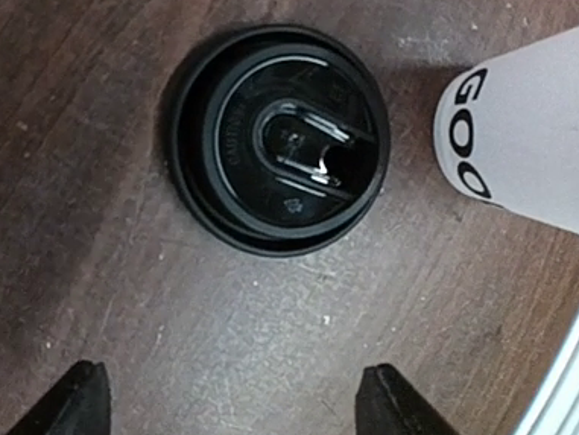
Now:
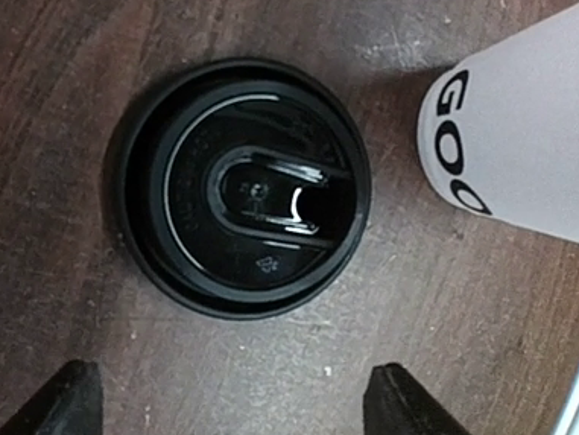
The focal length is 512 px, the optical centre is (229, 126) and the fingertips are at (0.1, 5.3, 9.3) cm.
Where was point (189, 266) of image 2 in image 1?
[226, 195]
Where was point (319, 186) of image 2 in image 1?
[346, 146]
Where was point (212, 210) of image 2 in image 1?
[254, 149]
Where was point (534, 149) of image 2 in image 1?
[534, 136]
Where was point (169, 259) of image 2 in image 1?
[210, 185]
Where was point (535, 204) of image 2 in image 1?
[530, 186]
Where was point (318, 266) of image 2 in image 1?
[335, 215]
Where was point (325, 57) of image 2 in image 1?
[365, 39]
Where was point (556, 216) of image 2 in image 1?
[547, 200]
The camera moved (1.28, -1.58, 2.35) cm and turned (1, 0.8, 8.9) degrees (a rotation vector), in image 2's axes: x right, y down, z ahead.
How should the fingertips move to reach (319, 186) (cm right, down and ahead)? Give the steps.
In image 1: (346, 146)
Lens distortion: small
Without the rotation = (346, 146) rotated by (-1, -0.8, -8.9) degrees = (341, 137)
Parallax in y = 137 - 186 = -49 px
Pixels from centre = 137 - 126 = 11 px
Depth = (focal length * move down - pixels from centre * move ahead) / parallax = (512 * (-1.58) - 11 * 2.35) / (-49) = (-808.96 - 25.85) / (-49) = -834.81 / (-49) = 17.0 cm
Right of the camera = (x - centre x) * depth / focal length = (319 - 229) * 17.0 / 512 = 3.0 cm
Down from the camera = (y - centre y) * depth / focal length = (186 - 126) * 17.0 / 512 = 2.0 cm
From the fingertips = (right, down, depth) - fingertips = (3.0, 2.0, 17.0) - (0.1, 5.3, 9.3) = (2.9, -3.3, 7.7) cm
Would closing now pinch that exact spot? no
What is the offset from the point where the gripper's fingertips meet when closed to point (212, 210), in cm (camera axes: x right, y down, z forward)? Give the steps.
In image 1: (254, 149)
Lens distortion: small
Without the rotation = (254, 149) rotated by (-1, -0.8, -8.9) degrees = (251, 154)
Parallax in y = 154 - 210 = -56 px
Pixels from centre = 154 - 126 = 28 px
Depth = (focal length * move down - pixels from centre * move ahead) / parallax = (512 * (-1.58) - 28 * 2.35) / (-56) = (-808.96 - 65.8) / (-56) = -874.76 / (-56) = 15.6 cm
Right of the camera = (x - centre x) * depth / focal length = (212 - 229) * 15.6 / 512 = -0.5 cm
Down from the camera = (y - centre y) * depth / focal length = (210 - 126) * 15.6 / 512 = 2.6 cm
From the fingertips = (right, down, depth) - fingertips = (-0.5, 2.6, 15.6) - (0.1, 5.3, 9.3) = (-0.6, -2.7, 6.3) cm
Would closing now pinch that exact spot? no
